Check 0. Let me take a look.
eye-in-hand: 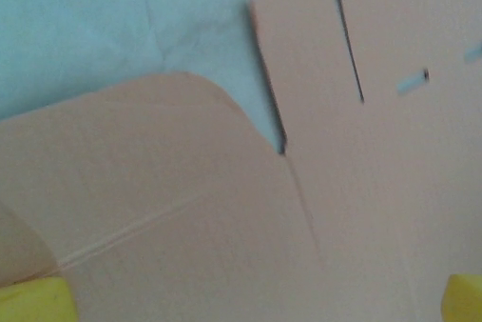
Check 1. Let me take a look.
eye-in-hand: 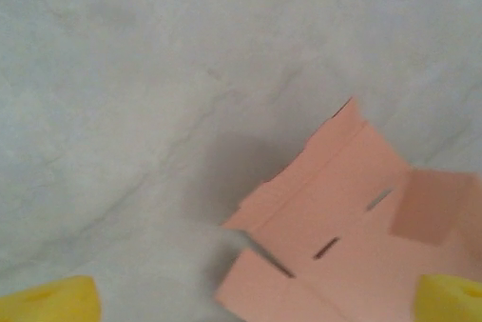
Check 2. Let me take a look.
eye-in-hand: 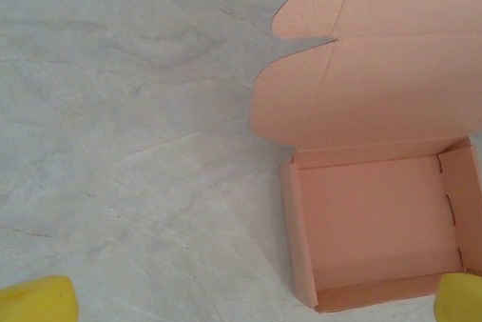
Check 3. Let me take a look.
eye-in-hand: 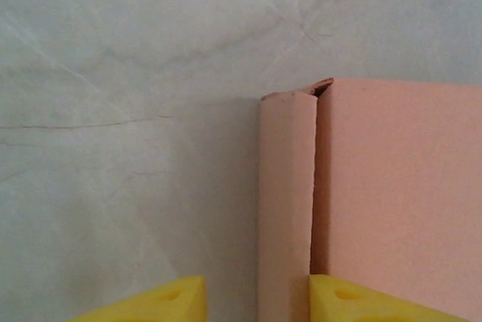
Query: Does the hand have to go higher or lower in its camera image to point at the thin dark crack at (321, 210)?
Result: up
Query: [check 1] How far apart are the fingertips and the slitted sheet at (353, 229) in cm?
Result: 15.6 centimeters
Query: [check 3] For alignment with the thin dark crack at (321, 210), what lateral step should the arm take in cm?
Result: right 1.7 centimeters
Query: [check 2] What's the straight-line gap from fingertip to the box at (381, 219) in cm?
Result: 24.3 centimeters
